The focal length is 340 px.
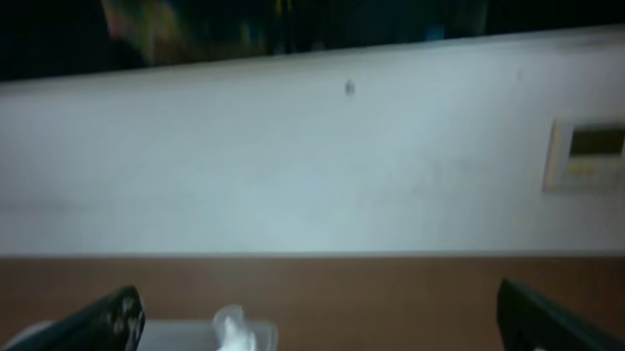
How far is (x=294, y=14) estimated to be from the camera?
0.588 meters

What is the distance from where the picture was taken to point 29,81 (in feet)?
2.174

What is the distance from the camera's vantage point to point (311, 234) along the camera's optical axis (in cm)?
71.1

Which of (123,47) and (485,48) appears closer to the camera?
(485,48)

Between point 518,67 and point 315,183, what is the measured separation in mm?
407

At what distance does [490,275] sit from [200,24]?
0.683 m

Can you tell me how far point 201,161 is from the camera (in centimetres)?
67.9

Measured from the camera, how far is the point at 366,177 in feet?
2.174

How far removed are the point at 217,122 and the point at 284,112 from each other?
132 millimetres

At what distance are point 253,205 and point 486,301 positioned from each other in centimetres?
45.1

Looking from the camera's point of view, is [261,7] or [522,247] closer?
[261,7]

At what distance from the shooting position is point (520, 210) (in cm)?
65.7

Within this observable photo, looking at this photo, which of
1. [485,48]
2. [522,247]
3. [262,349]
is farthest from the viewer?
[522,247]

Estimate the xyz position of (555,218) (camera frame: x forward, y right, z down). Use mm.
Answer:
(656, 464, 82)

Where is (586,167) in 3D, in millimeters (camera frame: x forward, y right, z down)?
(621, 495, -14)

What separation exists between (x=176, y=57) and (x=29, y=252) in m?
0.601

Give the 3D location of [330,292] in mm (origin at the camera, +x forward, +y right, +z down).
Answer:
(591, 32, 204)

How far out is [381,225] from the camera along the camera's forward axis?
691 millimetres

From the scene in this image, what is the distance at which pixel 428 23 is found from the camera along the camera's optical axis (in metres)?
0.573

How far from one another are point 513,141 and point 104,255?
889mm

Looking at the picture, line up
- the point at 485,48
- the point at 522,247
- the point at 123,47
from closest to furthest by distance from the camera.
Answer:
the point at 485,48 < the point at 123,47 < the point at 522,247

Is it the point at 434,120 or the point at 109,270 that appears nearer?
the point at 434,120

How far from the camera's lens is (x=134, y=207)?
0.725 metres
